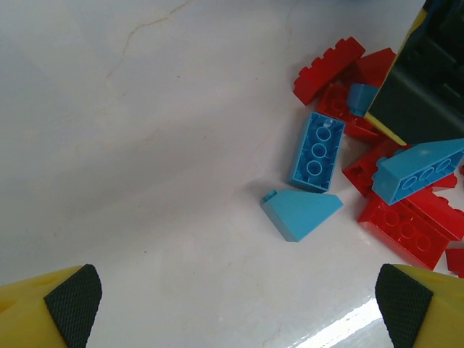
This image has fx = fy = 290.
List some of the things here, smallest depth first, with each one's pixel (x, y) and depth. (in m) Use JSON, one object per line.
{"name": "light blue toy brick", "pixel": [412, 170], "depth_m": 0.195}
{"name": "blue toy brick", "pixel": [295, 214], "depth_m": 0.217}
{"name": "red toy brick", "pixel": [434, 209], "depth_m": 0.226}
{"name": "red toy brick", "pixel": [398, 227], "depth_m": 0.229}
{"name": "red toy brick", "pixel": [450, 181], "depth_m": 0.233}
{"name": "light blue toy brick", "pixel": [315, 159], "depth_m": 0.239}
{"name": "red toy brick", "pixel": [359, 173], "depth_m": 0.242}
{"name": "red toy brick", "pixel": [312, 80], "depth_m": 0.245}

